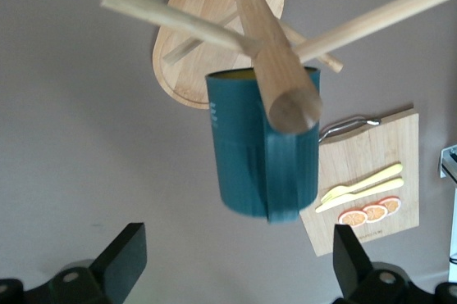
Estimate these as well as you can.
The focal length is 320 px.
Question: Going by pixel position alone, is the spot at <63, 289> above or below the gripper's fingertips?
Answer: below

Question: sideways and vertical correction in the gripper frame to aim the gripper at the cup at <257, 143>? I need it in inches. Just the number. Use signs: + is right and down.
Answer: [0.4, -1.8]

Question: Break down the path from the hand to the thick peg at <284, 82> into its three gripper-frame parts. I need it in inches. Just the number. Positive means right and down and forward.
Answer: [0.8, -3.2, -0.9]

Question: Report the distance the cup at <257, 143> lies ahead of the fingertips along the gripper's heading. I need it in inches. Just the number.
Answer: 1.3

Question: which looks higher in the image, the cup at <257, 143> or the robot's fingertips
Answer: the cup at <257, 143>

